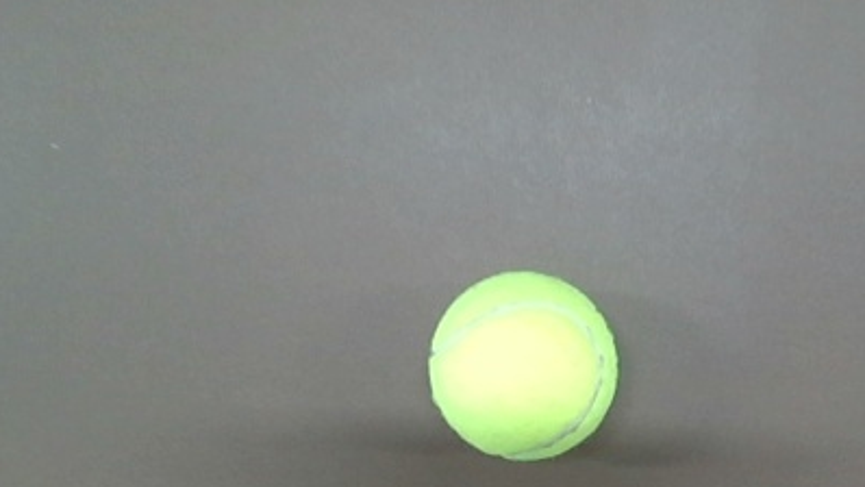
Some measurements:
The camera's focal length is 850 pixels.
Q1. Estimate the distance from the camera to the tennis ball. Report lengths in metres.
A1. 0.279 metres

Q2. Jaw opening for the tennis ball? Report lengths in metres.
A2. 0.064 metres

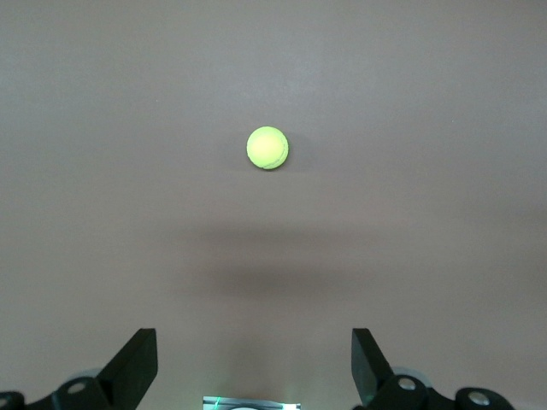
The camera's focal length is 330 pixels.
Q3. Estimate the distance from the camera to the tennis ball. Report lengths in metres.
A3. 0.508 metres

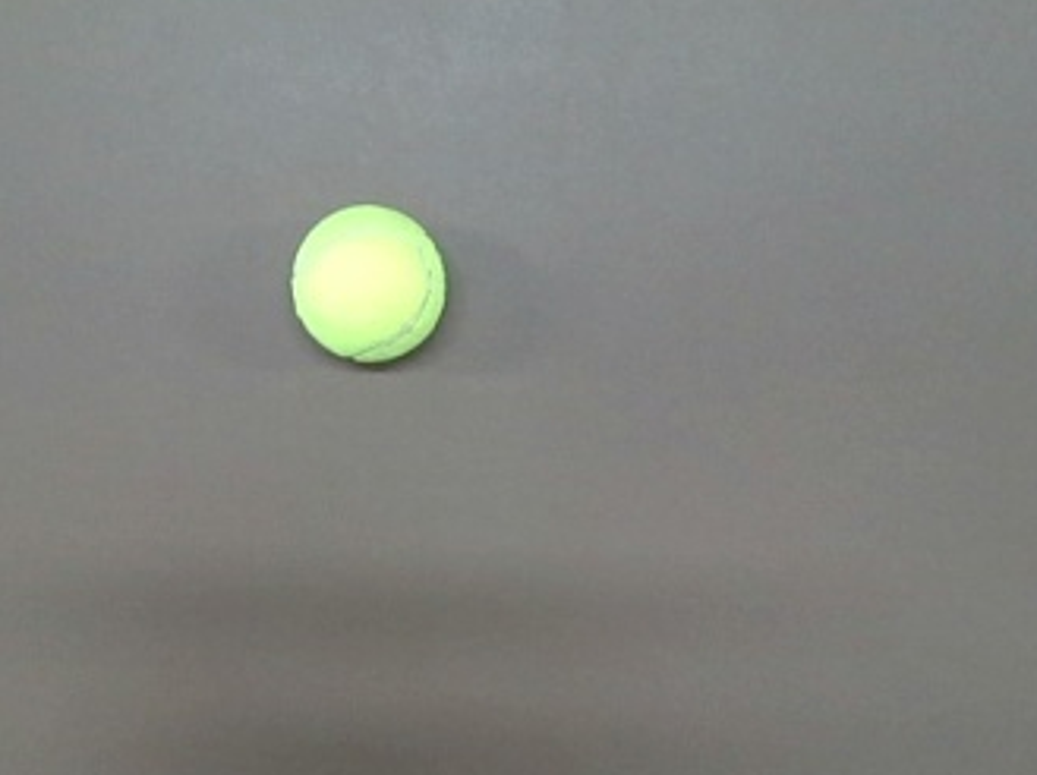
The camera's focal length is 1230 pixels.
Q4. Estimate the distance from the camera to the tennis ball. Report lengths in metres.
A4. 0.509 metres

